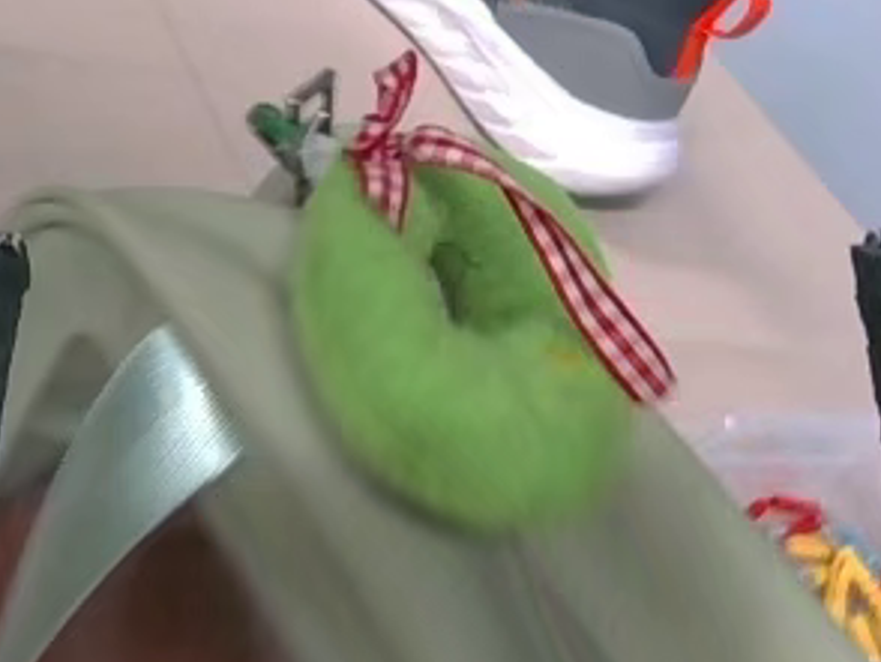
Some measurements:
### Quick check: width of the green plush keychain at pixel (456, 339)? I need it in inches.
About 2.4 in

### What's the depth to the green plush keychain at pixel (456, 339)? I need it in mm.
About 174 mm

